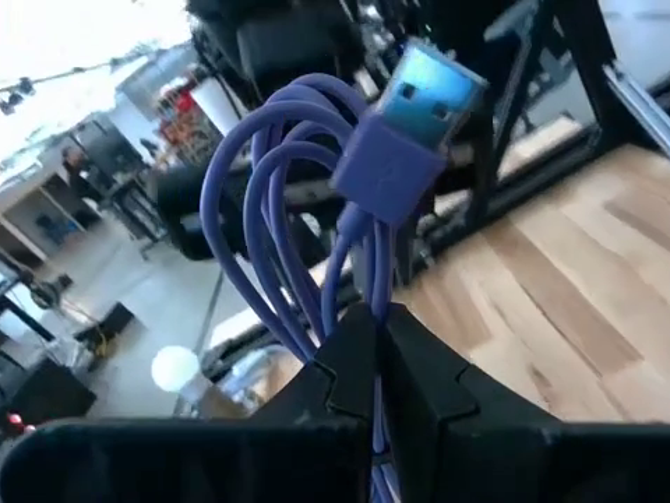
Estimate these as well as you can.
| the blue-tipped plug near (427, 85) camera distance | 0.08 meters |
| the surface at (7, 390) distance from lens | 3.10 meters |
| the surface at (141, 48) to the surface at (369, 210) depth separation | 4.77 meters |
| range the surface at (141, 48) to the blue-tipped plug near (427, 85) | 5.65 meters |
| camera range to the surface at (32, 126) | 4.64 meters |
| farther of the surface at (53, 217) and the surface at (78, 324) | the surface at (53, 217) |
| sensor-to-surface at (35, 372) distance | 3.22 meters |
